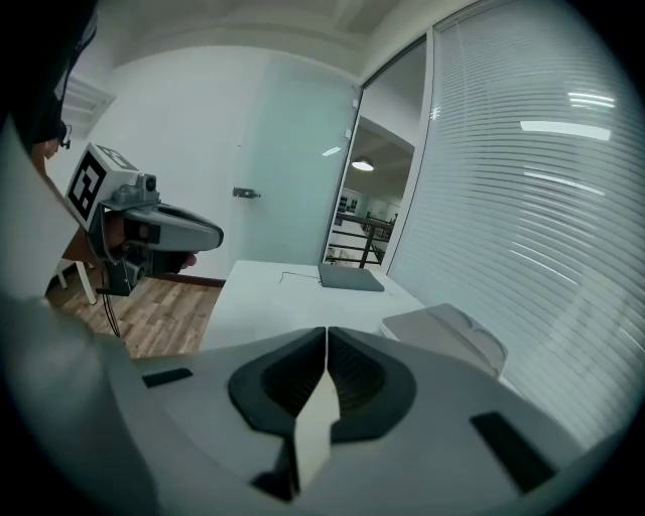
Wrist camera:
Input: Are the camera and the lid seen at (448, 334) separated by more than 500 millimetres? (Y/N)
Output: N
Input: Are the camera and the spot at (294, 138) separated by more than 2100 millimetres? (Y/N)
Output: N
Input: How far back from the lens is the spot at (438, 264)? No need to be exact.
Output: 443 millimetres
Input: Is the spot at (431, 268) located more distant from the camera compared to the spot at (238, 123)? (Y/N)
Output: N
